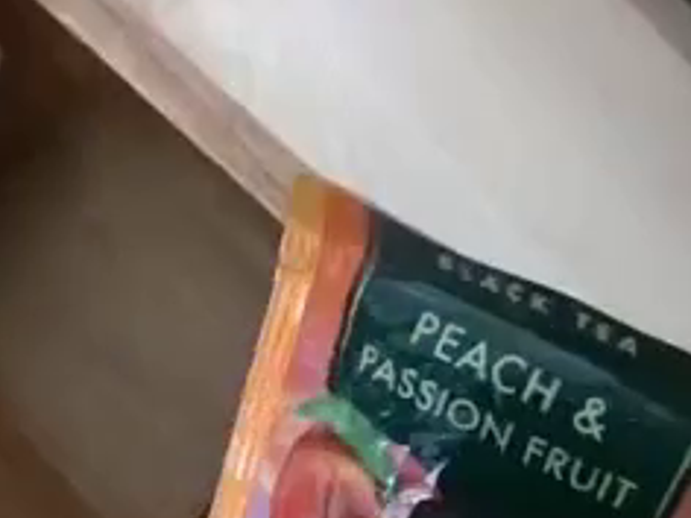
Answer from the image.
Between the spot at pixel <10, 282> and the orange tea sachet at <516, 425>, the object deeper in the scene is the spot at pixel <10, 282>.
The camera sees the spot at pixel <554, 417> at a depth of 10.1 cm.
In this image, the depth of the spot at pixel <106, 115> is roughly 17.9 cm.
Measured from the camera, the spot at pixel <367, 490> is 10.9 cm away.
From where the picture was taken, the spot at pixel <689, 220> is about 17.0 cm away.
